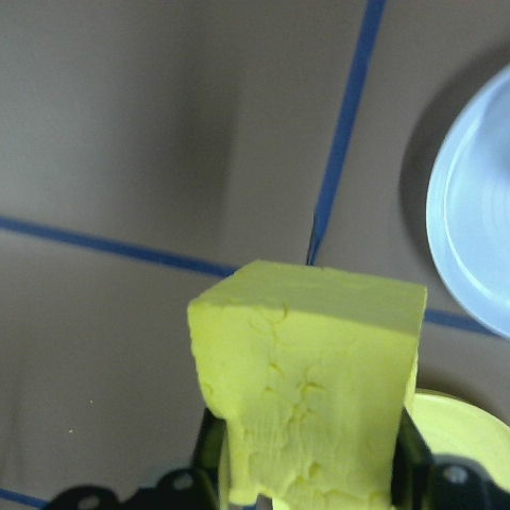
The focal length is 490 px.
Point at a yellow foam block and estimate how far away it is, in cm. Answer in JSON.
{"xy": [303, 350], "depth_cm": 12.7}
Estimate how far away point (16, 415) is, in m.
0.389
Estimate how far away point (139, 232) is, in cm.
32.7
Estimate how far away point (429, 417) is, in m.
0.332
